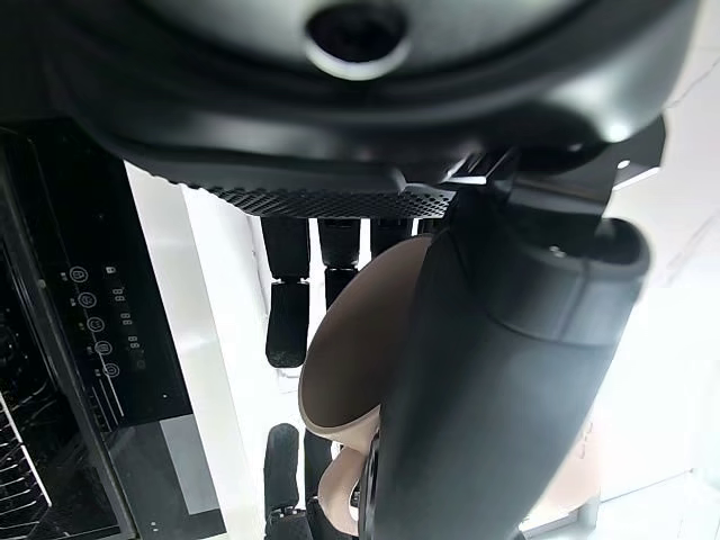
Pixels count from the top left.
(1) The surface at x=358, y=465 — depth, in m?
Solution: 0.113
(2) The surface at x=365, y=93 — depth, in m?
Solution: 0.047
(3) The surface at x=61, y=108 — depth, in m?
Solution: 0.278
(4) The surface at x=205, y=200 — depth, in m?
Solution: 0.304
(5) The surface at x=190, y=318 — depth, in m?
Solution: 0.320
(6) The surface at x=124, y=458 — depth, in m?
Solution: 0.368
